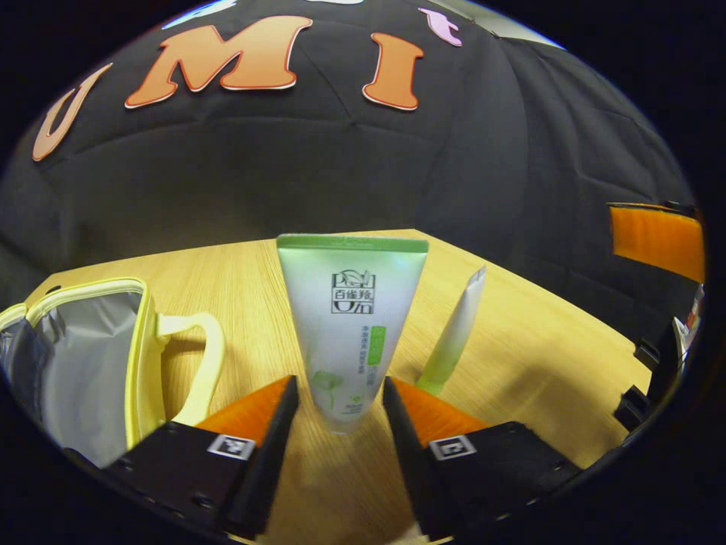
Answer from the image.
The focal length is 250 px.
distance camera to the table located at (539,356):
23.2 centimetres
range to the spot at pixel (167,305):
25.1 centimetres
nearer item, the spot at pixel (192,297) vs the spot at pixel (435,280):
the spot at pixel (192,297)
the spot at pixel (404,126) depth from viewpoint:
50.0 centimetres
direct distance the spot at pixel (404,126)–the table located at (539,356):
61.7 centimetres
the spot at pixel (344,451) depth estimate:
12.1 centimetres
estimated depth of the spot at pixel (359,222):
60.7 centimetres
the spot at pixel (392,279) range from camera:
8.4 centimetres
